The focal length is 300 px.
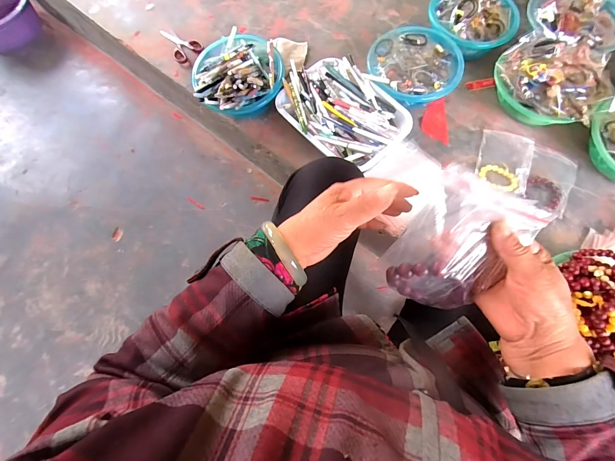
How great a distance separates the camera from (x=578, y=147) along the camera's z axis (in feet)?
2.33

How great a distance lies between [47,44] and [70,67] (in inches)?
5.35

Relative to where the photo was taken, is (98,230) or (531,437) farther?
(98,230)

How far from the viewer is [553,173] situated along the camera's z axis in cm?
70.8

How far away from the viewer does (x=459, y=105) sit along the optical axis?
30.43 inches

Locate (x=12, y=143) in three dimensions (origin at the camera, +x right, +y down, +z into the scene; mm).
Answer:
(-925, -274, 940)

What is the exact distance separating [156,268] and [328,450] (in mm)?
790

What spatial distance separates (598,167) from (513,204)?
2.178 ft

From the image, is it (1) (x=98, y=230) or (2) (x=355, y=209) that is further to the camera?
(1) (x=98, y=230)

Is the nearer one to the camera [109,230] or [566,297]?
[566,297]

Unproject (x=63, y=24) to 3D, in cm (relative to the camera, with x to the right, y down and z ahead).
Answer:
(-91.1, -76.9, 111.9)

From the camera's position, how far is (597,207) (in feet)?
2.25

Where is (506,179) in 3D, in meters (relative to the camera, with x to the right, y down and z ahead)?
(0.464, -0.118, 0.698)

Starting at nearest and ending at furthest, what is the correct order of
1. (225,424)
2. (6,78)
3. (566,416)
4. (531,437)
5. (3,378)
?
1. (225,424)
2. (566,416)
3. (531,437)
4. (3,378)
5. (6,78)

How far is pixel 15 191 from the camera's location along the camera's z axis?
872 millimetres

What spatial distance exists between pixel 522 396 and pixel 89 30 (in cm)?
143.4

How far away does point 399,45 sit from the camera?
0.74 m

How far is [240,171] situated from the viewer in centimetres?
92.1

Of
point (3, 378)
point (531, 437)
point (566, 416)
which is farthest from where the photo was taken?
point (3, 378)

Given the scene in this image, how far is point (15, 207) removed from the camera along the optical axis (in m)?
0.86

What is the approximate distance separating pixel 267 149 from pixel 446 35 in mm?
527

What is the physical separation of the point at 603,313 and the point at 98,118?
1.37 m

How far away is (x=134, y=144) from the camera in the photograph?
3.158 ft
